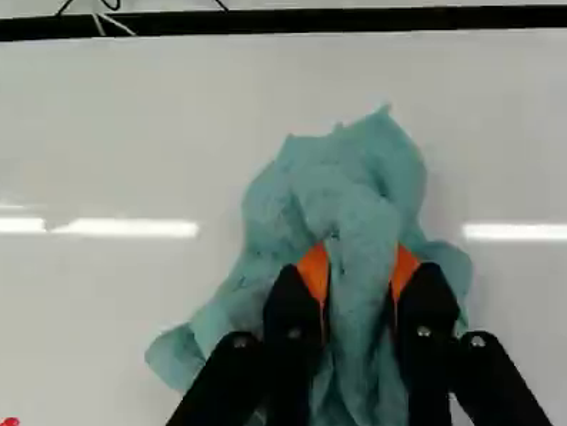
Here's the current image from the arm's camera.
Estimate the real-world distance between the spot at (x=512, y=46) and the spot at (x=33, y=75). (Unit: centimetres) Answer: Looks like 42.4 cm.
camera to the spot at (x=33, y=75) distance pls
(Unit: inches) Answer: Roughly 13.5 in from the viewpoint.
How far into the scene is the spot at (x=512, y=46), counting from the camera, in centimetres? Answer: 26.0 cm.
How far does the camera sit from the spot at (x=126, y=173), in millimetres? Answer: 277 mm.
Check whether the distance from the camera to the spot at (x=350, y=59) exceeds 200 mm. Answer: yes
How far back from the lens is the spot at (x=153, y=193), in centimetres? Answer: About 26.5 cm from the camera.
